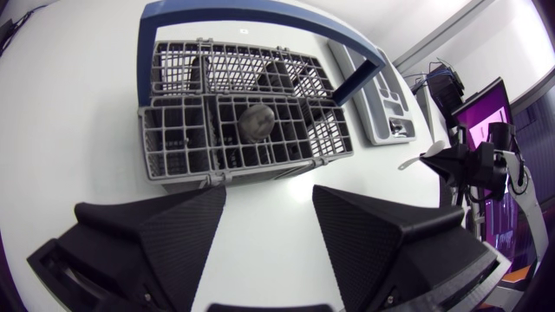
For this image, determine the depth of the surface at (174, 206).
6.4 centimeters
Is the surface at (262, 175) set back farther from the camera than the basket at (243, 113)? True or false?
true
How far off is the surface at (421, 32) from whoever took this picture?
79.5 centimeters
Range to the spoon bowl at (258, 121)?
15.5 centimeters
